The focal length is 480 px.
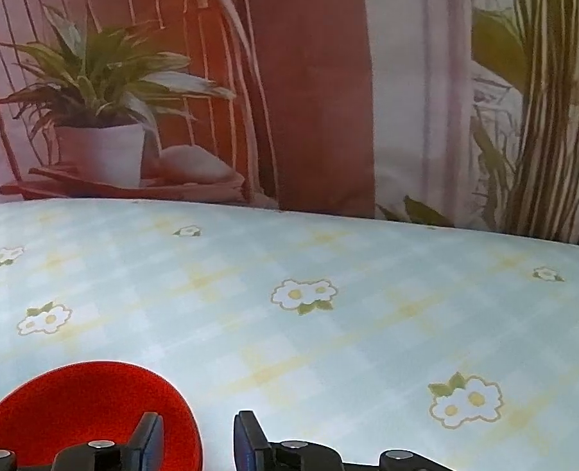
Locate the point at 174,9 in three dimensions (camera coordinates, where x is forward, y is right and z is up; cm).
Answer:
(44.3, -10.6, 23.4)

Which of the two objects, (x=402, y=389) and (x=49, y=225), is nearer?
(x=402, y=389)

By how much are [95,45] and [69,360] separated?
36.7 cm

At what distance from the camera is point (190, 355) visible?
29.9cm

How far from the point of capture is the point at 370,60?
16.62 inches

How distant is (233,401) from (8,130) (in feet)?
1.858

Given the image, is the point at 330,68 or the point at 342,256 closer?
the point at 342,256

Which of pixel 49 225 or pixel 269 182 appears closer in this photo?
pixel 49 225

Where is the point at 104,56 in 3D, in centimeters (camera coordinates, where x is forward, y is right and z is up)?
(49.5, -20.0, 21.2)

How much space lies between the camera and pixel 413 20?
38.7 cm

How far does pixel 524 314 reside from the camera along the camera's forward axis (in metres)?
0.311

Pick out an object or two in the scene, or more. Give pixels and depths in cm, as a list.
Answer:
- red bowls (86, 407): 17.1 cm

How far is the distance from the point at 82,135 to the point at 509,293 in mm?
514

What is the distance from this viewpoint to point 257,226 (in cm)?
43.3

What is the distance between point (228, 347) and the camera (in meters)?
0.304

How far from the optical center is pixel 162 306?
343 millimetres

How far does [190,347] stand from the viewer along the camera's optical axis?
1.003 feet

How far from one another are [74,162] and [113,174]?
6.7 centimetres
